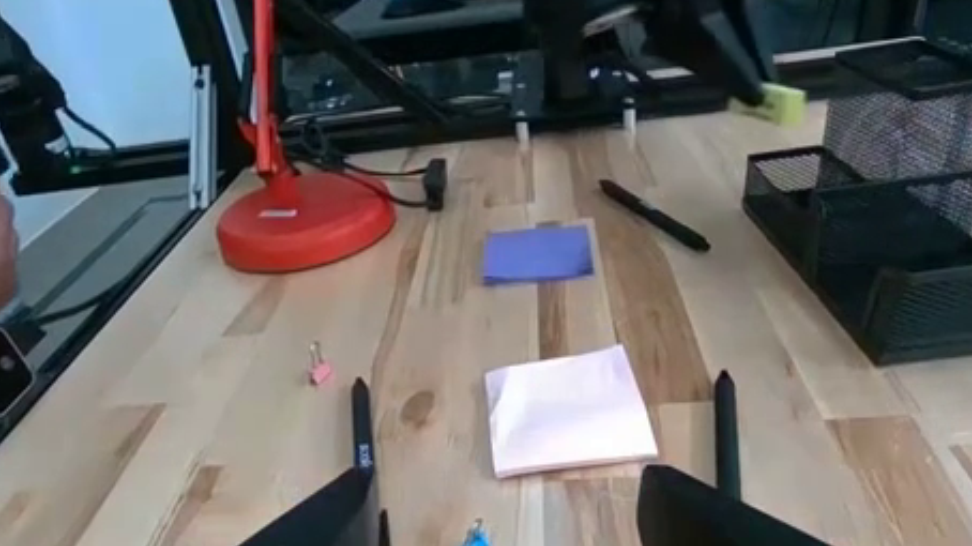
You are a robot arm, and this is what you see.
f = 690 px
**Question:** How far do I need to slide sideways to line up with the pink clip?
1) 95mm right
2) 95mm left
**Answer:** 2) 95mm left

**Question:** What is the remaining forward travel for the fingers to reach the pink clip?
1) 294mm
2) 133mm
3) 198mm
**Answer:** 1) 294mm

